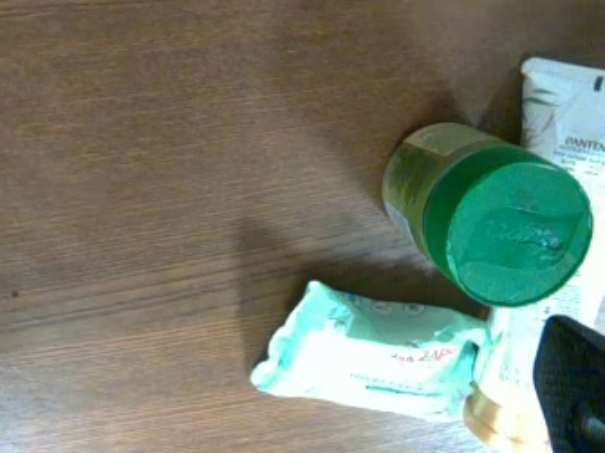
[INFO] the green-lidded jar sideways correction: Right 98 millimeters.
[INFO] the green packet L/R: Right.
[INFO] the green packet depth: 300 millimeters.
